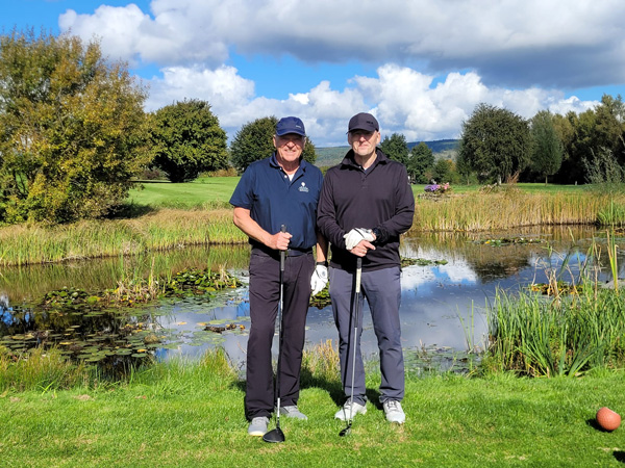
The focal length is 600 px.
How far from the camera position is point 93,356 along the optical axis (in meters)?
8.12

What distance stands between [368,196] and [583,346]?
3396 millimetres

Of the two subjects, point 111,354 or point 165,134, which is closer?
point 111,354

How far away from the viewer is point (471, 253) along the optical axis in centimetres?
1778

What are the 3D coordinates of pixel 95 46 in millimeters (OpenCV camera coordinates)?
(-8104, -7016, 22531)

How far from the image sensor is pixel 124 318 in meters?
10.3

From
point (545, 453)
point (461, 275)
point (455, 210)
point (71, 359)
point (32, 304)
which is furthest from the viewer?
point (455, 210)

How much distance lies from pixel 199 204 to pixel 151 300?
1640 cm

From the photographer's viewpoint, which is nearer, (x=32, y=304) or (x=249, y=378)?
(x=249, y=378)

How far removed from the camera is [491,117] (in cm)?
5081

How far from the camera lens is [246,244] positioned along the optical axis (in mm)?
21781

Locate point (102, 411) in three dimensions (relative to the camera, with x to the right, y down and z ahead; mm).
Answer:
(-1655, 1401, 4762)

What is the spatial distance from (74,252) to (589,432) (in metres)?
16.3

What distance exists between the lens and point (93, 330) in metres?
9.59

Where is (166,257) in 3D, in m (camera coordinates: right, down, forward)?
(-4.34, 0.69, 17.89)

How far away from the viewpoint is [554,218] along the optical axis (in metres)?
24.1

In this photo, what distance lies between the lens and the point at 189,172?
5003cm

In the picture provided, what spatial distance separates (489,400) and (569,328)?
7.52 feet

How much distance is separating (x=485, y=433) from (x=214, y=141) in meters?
46.4

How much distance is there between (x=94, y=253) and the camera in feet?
59.7

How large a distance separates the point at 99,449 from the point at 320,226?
6.90 ft

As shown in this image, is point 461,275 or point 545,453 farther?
point 461,275

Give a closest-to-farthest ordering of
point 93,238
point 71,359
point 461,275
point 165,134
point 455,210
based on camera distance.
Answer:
point 71,359
point 461,275
point 93,238
point 455,210
point 165,134
